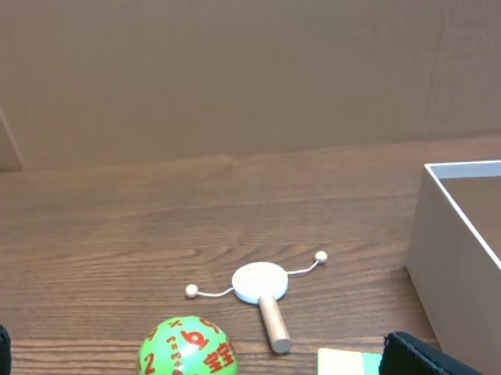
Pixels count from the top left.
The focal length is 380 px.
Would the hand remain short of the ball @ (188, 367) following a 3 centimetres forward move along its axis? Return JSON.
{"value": true}
